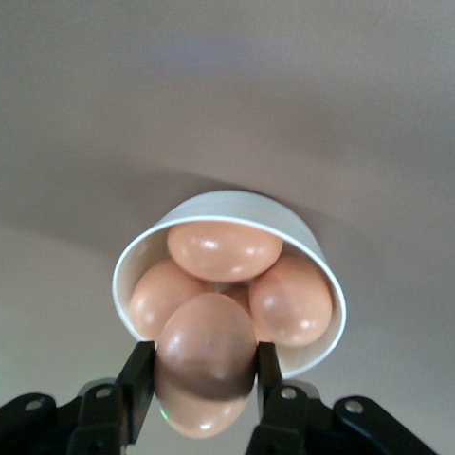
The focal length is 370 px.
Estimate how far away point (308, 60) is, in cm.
15.9
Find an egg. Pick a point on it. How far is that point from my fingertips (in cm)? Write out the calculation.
Where the fingertips would meet: at (207, 362), depth ≈ 16.4 cm
Egg: at (224, 251), depth ≈ 17.6 cm
Ahead = object depth − fingertip depth = 17.6 − 16.4 = 1.2 cm
Right of the fingertips ≈ 0.7 cm
Down from the fingertips ≈ -4.9 cm
Straight-line distance = √(ahead² + right² + down²) = √(1.2² + 0.7² + (-4.9)²) = 5.1 cm
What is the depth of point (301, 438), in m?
0.091
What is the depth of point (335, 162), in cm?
18.3
